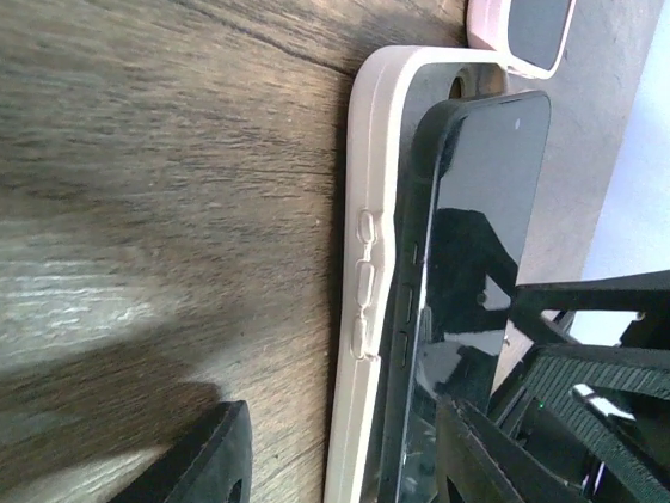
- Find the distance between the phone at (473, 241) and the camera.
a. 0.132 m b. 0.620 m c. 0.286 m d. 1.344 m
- a. 0.132 m
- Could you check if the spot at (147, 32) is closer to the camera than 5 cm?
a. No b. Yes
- a. No
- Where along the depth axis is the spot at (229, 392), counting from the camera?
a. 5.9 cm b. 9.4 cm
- b. 9.4 cm
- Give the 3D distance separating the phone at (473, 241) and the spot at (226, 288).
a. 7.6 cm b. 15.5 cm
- a. 7.6 cm
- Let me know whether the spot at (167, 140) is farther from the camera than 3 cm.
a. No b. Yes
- b. Yes
